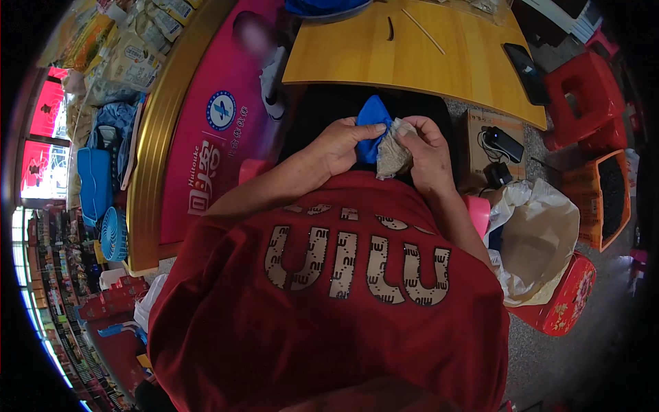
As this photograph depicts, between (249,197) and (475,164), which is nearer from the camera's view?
(249,197)

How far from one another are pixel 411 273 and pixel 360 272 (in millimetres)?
42

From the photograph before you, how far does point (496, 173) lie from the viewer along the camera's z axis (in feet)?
1.775

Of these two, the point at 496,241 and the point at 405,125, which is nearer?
the point at 405,125

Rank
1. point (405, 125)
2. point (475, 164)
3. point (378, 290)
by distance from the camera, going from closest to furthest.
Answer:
point (378, 290), point (405, 125), point (475, 164)

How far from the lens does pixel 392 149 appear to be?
27.4 centimetres

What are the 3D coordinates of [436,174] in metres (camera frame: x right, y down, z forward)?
(0.130, -0.027, 0.239)

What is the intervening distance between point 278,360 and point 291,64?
0.495m

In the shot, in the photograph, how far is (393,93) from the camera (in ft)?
2.188

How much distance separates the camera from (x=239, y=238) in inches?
6.81

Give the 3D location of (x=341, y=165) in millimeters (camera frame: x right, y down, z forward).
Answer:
(14, -43, 291)

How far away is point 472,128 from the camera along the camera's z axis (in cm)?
60.2

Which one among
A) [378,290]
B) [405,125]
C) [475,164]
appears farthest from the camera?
[475,164]

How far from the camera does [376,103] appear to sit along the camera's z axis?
26.8 cm

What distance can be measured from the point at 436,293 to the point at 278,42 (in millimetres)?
664

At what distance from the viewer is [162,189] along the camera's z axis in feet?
0.949

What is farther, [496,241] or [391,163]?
[496,241]

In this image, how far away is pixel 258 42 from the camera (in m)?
0.405

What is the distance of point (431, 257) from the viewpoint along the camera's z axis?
0.167 metres

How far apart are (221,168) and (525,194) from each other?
0.746m

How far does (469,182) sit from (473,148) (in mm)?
122

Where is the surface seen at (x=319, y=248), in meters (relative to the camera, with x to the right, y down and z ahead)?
(-0.009, 0.042, 0.165)

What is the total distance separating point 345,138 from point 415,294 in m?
0.201
